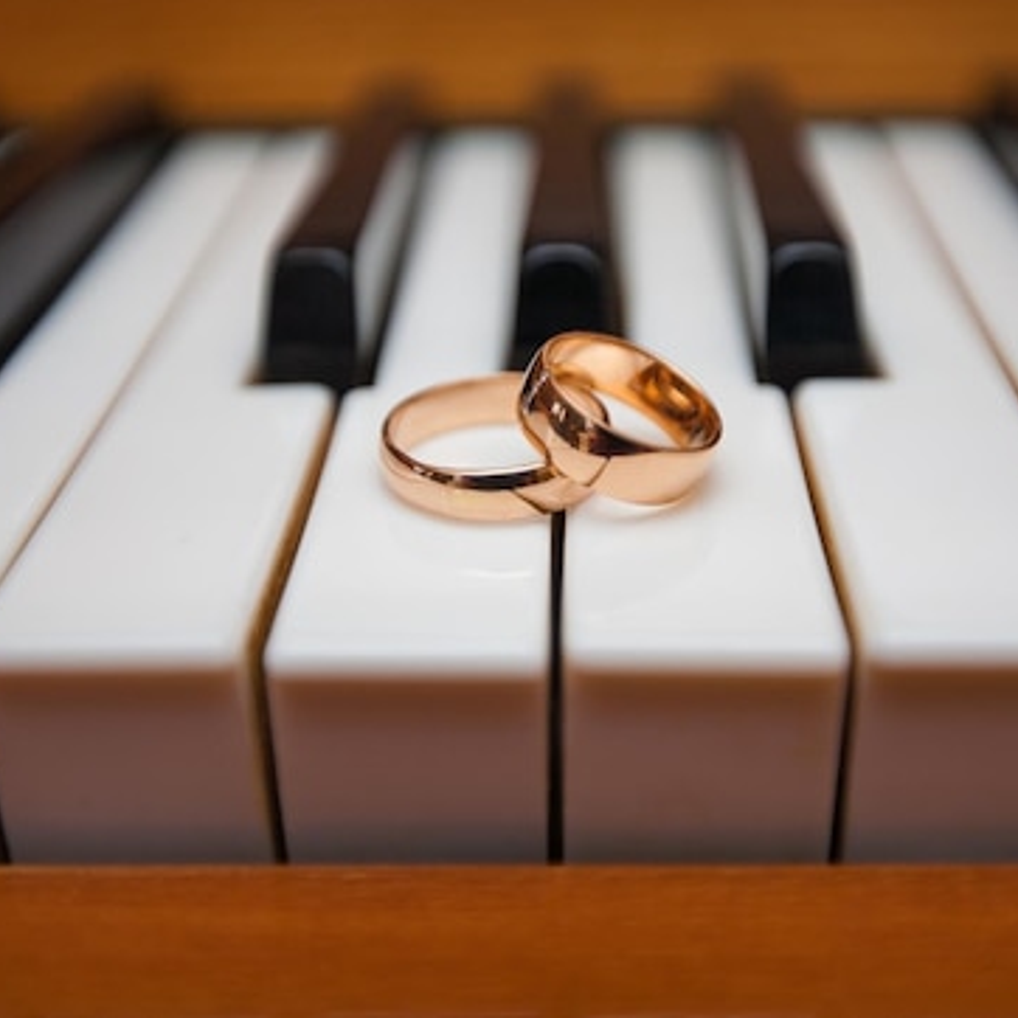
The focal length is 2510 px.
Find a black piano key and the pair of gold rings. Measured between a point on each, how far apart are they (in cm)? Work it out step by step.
Black piano key: at (791, 251), depth ≈ 28.4 cm
Pair of gold rings: at (558, 434), depth ≈ 25.1 cm
Gap in the image plane ≈ 3.3 cm
Depth gap = 28.4 - 25.1 = 3.3 cm
Total distance = √(gap in the image plane² + depth gap²) = √(3.3² + 3.3²) = 4.7 cm
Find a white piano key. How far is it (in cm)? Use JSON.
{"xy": [960, 577], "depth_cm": 24.1}
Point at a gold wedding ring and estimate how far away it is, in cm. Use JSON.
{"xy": [471, 479], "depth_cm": 24.9}
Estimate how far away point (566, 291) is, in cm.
28.5
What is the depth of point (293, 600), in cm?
24.0
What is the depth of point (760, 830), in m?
0.245
